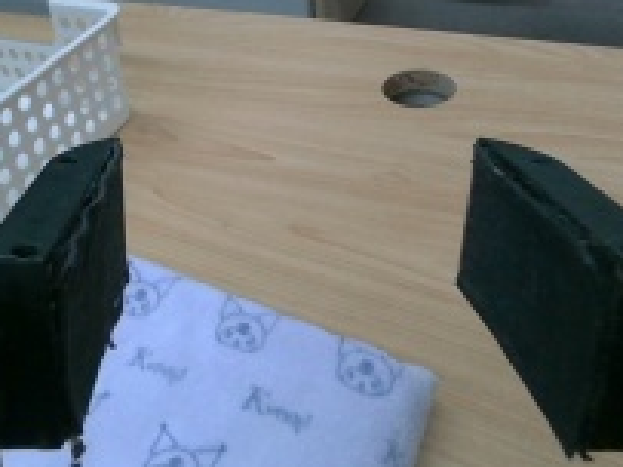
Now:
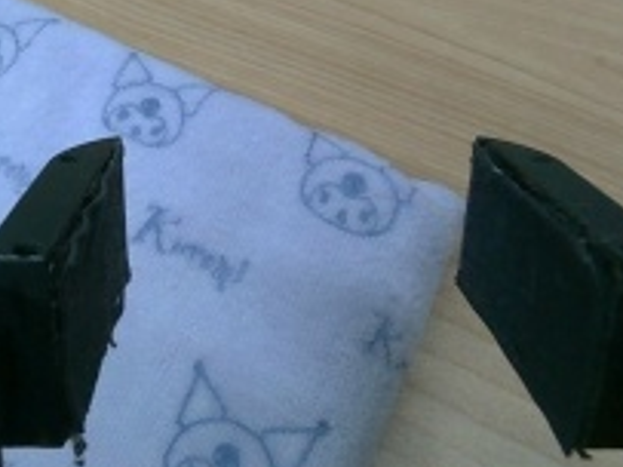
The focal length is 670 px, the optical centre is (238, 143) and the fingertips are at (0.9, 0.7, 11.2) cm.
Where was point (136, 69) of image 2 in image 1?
[233, 305]
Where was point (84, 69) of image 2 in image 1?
[201, 307]
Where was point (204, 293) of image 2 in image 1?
[287, 435]
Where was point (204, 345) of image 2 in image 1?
[291, 464]
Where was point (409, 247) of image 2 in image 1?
[402, 402]
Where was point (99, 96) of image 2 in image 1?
[212, 323]
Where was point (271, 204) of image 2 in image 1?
[320, 381]
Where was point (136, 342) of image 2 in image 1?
[251, 466]
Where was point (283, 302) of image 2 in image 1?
[332, 436]
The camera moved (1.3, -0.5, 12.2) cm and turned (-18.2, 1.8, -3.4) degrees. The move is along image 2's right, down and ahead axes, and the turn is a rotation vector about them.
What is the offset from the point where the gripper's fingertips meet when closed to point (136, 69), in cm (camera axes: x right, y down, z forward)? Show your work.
Same point in image 1: (233, 305)
Lens distortion: small
With the camera's turn undone = (233, 305) rotated by (18.2, -1.8, 3.4) degrees = (209, 88)
Shift in x = 209 - 136 = 73 px
Pixels from centre = 209 - 238 = -29 px
Depth = (focal length * move right - pixels from centre * move ahead) / shift = (670 * 1.3 - (-29) * 12.2) / 73 = (871 - (-353.8)) / 73 = 1224.8 / 73 = 16.8 cm
Right of the camera = (x - centre x) * depth / focal length = (136 - 238) * 16.8 / 670 = -2.6 cm
Down from the camera = (y - centre y) * depth / focal length = (69 - 143) * 16.8 / 670 = -1.9 cm
From the fingertips = (right, down, depth) - fingertips = (-2.6, -1.9, 16.8) - (0.9, 0.7, 11.2) = (-3.5, -2.6, 5.6) cm
Between the fingers? no
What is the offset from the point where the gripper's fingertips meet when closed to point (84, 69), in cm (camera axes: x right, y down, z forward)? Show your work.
Same point in image 1: (201, 307)
Lens distortion: small
With the camera's turn undone = (201, 307) rotated by (18.2, -1.8, 3.4) degrees = (178, 88)
Shift in x = 178 - 84 = 94 px
Pixels from centre = 178 - 238 = -60 px
Depth = (focal length * move right - pixels from centre * move ahead) / shift = (670 * 1.3 - (-60) * 12.2) / 94 = (871 - (-732)) / 94 = 1603 / 94 = 17.1 cm
Right of the camera = (x - centre x) * depth / focal length = (84 - 238) * 17.1 / 670 = -3.9 cm
Down from the camera = (y - centre y) * depth / focal length = (69 - 143) * 17.1 / 670 = -1.9 cm
From the fingertips = (right, down, depth) - fingertips = (-3.9, -1.9, 17.1) - (0.9, 0.7, 11.2) = (-4.8, -2.6, 5.9) cm
Between the fingers? no
